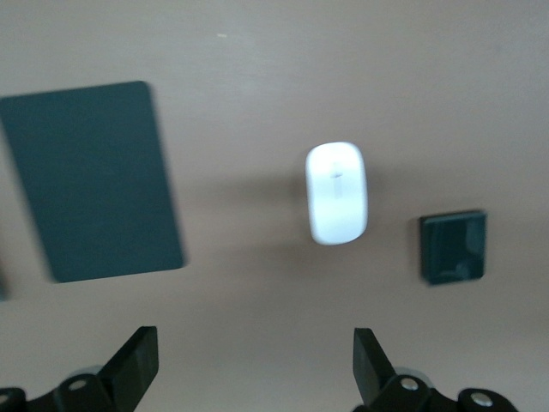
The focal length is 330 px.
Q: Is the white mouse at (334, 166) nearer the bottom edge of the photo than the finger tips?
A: no
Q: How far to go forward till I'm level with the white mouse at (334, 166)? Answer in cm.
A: 19.6 centimeters
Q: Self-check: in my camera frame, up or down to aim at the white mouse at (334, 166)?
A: up
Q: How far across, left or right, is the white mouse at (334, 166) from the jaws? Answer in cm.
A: 7.1 centimeters right
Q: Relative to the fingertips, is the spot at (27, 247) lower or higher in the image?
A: higher
